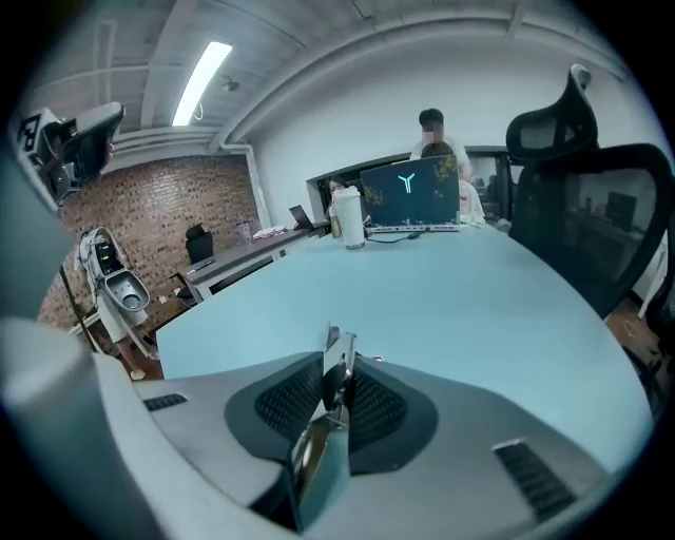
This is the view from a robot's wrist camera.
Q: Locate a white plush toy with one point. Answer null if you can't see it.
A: null
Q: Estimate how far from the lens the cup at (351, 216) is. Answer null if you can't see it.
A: It's roughly 17.6 inches from the lens.
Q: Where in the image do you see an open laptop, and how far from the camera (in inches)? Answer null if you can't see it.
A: (410, 194), 19.1 inches
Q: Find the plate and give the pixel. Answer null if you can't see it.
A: null
